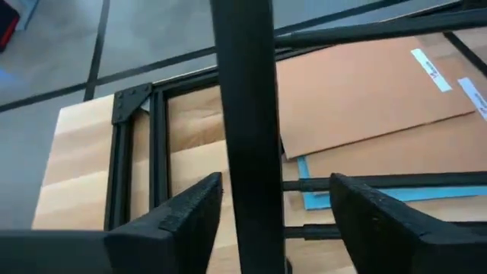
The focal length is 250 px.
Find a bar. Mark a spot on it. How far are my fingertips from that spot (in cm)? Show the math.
Where the fingertips would meet: at (268, 182), depth ≈ 11.0 cm
Bar: at (242, 17), depth ≈ 8.1 cm
Ahead = object depth - fingertip depth = 8.1 - 11.0 = -2.9 cm
Right of the fingertips ≈ -1.1 cm
Down from the fingertips ≈ -5.9 cm
Straight-line distance = sqrt(ahead^2 + right^2 + down^2) = sqrt((-2.9)^2 + (-1.1)^2 + (-5.9)^2) = 6.7 cm
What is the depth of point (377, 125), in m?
0.307
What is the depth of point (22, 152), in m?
1.424
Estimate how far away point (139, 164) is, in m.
0.331
